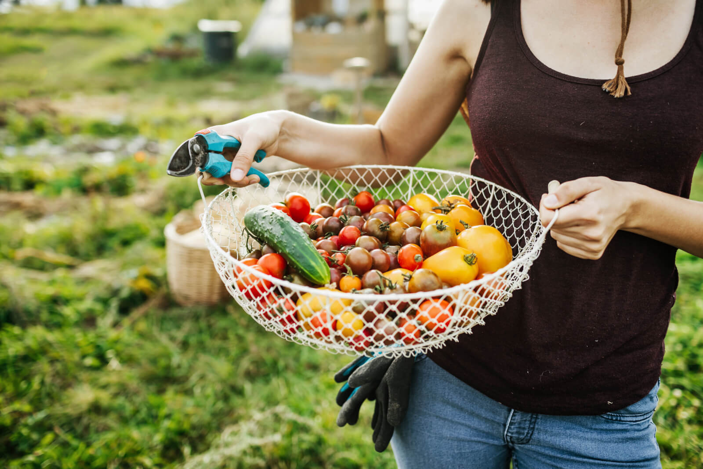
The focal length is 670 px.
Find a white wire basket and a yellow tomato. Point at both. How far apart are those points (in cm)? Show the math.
White wire basket: pixel (358, 309), depth ≈ 72.0 cm
Yellow tomato: pixel (453, 265), depth ≈ 76.3 cm
Offset across the image ≈ 11.8 cm
Depth offset = 76.3 - 72.0 = 4.3 cm
Distance = √(offset across the image² + depth offset²) = √(11.8² + 4.3²) = 12.6 cm
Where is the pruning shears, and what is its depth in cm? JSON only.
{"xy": [210, 156], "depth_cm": 81.1}
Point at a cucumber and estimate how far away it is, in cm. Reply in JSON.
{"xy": [288, 242], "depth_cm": 79.7}
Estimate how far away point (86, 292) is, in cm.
211.1
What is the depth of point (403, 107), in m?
1.01
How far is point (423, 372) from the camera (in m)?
0.99
